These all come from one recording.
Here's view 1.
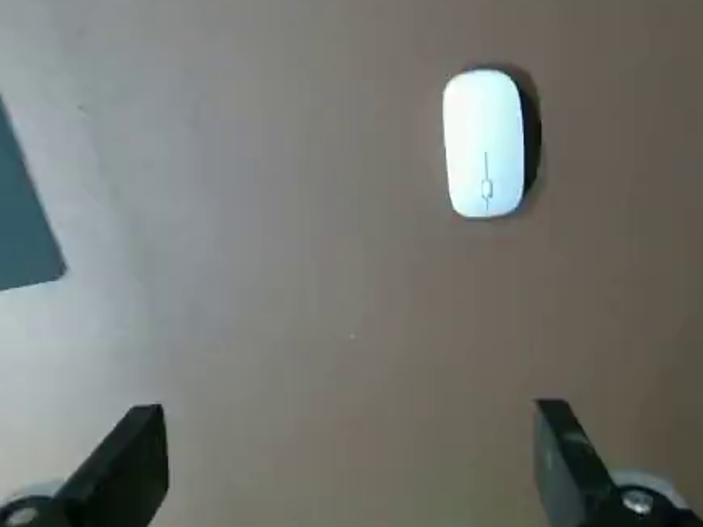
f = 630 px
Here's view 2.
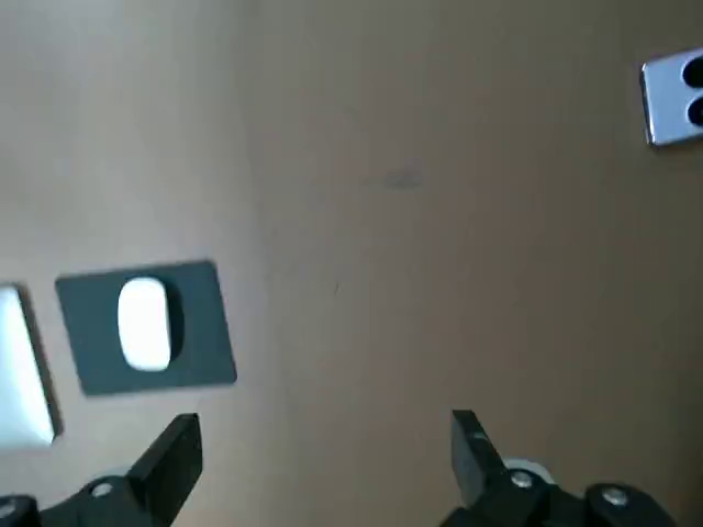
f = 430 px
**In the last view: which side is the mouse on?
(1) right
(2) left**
(2)

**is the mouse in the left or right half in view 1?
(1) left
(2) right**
(2)

